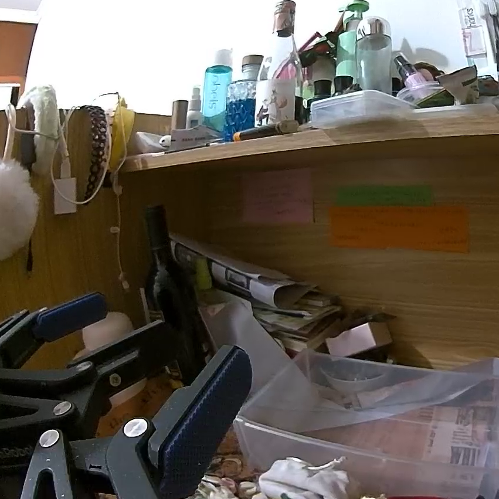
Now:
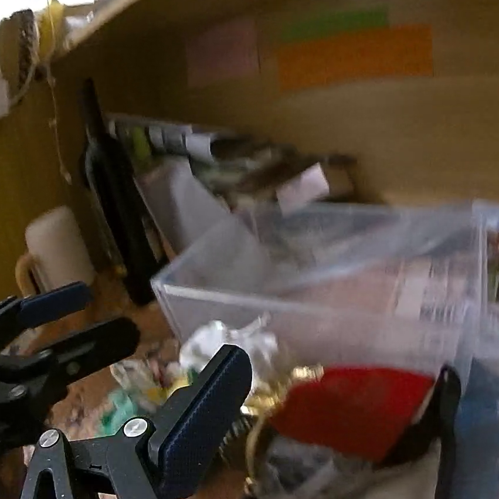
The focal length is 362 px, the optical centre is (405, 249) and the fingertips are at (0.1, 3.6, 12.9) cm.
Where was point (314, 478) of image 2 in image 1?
out of view
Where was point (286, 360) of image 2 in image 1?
[354, 489]
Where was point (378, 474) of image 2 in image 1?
out of view
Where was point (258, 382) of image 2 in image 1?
out of view
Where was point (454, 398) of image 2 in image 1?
out of view
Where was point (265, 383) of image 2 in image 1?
out of view
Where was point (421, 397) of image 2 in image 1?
out of view
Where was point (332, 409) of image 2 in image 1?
out of view
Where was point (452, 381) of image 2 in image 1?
out of view
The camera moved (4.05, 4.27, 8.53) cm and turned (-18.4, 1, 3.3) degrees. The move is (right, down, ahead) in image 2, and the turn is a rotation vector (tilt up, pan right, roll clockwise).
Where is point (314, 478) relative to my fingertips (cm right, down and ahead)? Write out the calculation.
Match in image 1: out of view, so can't triangulate
Estimated depth ≈ 14.6 cm
Right of the camera ≈ -4.4 cm
Down from the camera ≈ 11.1 cm
Offset = (right, down, depth) - fingertips = (-4.4, 11.1, 14.6) - (0.1, 3.6, 12.9) = (-4.5, 7.5, 1.7) cm
Between the fingers? no
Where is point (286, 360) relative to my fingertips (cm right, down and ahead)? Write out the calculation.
Match in image 1: (354, 489)
Lens distortion: noticeable, but triangulation still works here
Without the rotation = (354, 489) rotated by (18.4, -1, -3.3) degrees = (364, 350)
Shift in x = 364 - 286 = 78 px
Pixels from centre = 364 - 405 = -41 px
Depth = (focal length × move right - pixels from centre × move ahead) / shift = (362 × 4.05 - (-41) × 8.53) / 78 = (1466.1 - (-349.73)) / 78 = 1815.83 / 78 = 23.3 cm
Right of the camera ≈ -8.2 cm
Down from the camera ≈ 7.7 cm
Offset = (right, down, depth) - fingertips = (-8.2, 7.7, 23.3) - (0.1, 3.6, 12.9) = (-8.3, 4.1, 10.4) cm
Between the fingers? no
